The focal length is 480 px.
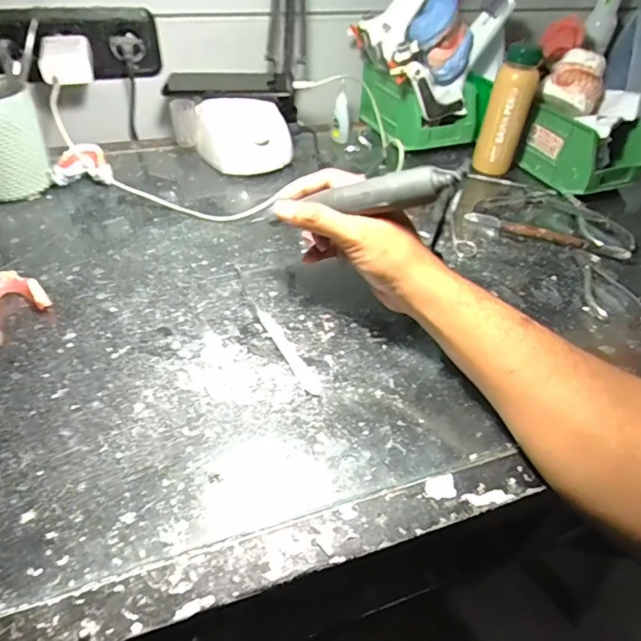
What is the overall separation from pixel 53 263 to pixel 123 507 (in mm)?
280

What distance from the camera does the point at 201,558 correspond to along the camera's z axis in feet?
0.92

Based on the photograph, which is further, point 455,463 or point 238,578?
point 455,463

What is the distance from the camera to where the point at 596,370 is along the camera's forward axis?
1.014 ft

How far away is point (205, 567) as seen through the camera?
277 millimetres

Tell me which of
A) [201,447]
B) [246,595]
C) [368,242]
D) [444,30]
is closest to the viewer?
[246,595]

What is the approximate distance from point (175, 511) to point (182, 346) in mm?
140

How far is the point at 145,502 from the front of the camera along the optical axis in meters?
0.30

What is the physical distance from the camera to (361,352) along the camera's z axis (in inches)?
15.90

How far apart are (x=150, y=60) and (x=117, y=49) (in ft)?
0.14

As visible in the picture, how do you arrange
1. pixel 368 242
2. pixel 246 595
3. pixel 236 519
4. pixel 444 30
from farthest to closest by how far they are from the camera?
pixel 444 30 → pixel 368 242 → pixel 236 519 → pixel 246 595

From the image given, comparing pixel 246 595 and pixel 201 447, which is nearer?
pixel 246 595

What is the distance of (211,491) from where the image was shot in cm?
31.0

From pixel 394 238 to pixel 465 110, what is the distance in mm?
431

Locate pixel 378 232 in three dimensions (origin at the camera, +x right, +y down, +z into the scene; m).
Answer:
(0.043, -0.066, 0.362)

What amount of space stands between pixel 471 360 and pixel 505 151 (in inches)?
16.01

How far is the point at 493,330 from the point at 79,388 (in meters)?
0.30

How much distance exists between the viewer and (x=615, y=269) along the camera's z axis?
1.665 ft

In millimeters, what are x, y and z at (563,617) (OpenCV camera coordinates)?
(471, 578, 940)

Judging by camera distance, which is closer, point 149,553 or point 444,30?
point 149,553

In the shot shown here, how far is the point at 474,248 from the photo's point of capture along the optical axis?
519mm

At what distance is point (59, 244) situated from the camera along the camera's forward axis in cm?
49.1

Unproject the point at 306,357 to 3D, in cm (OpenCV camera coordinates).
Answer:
(-1.1, 3.0, 39.6)
